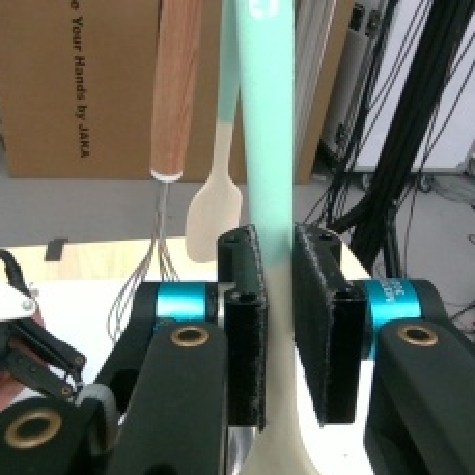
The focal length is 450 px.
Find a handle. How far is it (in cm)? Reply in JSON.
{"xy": [175, 73], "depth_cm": 19.0}
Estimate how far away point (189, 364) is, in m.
0.06
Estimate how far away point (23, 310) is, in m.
0.26
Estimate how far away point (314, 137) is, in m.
2.17
